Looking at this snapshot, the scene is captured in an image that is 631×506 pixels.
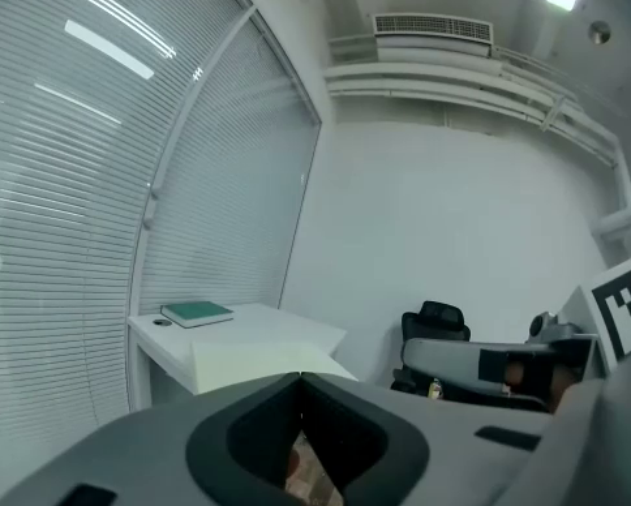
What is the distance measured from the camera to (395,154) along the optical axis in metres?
1.617

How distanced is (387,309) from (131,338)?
1545mm

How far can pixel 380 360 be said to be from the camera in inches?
54.82

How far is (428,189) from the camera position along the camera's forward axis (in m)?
1.521

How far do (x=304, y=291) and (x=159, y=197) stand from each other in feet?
3.900

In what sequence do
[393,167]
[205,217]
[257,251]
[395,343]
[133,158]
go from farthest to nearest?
[393,167]
[395,343]
[257,251]
[205,217]
[133,158]

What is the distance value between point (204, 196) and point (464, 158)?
2.069m

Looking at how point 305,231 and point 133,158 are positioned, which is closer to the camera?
point 133,158

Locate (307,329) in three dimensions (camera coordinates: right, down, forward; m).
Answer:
(-0.039, 0.373, 0.915)

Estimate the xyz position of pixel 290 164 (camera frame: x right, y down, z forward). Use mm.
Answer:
(-174, -633, 1360)

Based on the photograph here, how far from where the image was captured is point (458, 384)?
96mm

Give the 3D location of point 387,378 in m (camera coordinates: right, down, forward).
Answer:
(0.602, 0.998, 1.360)

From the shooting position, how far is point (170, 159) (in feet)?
1.942

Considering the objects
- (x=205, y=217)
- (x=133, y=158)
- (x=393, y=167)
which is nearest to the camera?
(x=133, y=158)

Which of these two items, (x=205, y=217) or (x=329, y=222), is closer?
(x=205, y=217)

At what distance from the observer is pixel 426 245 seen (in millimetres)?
1461

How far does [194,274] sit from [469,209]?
199.7 centimetres

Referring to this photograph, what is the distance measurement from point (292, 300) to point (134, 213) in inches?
48.73

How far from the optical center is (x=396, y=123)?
1678 millimetres

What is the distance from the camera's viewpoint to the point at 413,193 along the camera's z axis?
60.43 inches

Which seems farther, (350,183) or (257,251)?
(350,183)

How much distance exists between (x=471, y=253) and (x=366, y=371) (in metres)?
1.273

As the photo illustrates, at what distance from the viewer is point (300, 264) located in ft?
5.182
